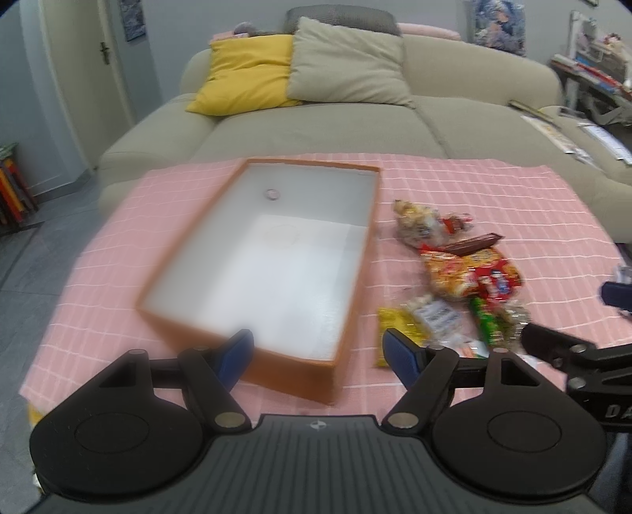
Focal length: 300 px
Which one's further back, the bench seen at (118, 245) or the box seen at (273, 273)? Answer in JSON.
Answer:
{"value": "bench"}
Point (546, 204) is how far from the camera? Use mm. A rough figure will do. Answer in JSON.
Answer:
{"value_mm": 507}
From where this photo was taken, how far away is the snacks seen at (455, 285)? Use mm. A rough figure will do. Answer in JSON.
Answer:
{"value_mm": 333}
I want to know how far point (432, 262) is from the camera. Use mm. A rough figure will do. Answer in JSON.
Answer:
{"value_mm": 359}
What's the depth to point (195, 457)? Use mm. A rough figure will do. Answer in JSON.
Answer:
{"value_mm": 46}
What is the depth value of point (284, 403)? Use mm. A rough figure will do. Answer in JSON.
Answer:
{"value_mm": 300}
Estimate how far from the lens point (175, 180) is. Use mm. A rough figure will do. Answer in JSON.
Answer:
{"value_mm": 656}
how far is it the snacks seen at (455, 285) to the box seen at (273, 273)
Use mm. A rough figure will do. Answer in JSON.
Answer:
{"value_mm": 252}
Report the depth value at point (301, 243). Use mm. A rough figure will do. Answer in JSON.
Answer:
{"value_mm": 465}
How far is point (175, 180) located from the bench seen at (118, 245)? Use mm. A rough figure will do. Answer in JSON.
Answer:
{"value_mm": 240}
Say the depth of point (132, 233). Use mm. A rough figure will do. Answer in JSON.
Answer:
{"value_mm": 515}
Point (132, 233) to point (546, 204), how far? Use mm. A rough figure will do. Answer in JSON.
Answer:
{"value_mm": 899}
